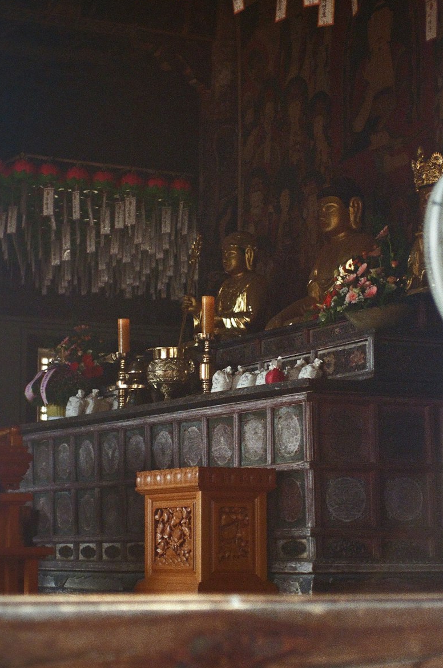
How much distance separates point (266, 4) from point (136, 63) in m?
1.46

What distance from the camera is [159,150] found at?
11.1m

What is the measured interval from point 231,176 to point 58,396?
3102 mm

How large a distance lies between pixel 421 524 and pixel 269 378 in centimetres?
110

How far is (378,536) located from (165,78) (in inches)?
256

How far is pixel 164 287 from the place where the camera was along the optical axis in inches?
419

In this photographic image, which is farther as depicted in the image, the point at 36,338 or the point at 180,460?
the point at 36,338

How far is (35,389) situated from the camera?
882 cm

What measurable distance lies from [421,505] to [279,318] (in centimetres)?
251

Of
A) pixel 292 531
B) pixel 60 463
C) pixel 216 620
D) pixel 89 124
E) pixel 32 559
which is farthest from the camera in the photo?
pixel 89 124

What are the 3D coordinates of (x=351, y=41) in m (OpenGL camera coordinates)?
(0.98, 2.20, -8.72)

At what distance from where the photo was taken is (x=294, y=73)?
940 cm

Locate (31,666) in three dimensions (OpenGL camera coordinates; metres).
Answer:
(-0.32, -0.56, -1.94)

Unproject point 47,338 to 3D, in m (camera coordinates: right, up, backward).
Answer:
(-1.70, -0.05, -11.38)

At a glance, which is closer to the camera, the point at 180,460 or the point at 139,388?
the point at 180,460

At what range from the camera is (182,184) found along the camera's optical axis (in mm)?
10151

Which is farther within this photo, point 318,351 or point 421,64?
point 421,64

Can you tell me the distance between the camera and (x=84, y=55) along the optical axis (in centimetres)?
1056

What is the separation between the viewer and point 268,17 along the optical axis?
978cm

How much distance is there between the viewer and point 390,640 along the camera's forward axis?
2168 mm

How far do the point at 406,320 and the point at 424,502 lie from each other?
3.18 feet

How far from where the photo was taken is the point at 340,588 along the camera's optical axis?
532 centimetres

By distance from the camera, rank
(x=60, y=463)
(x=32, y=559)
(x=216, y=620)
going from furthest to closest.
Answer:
(x=60, y=463), (x=32, y=559), (x=216, y=620)
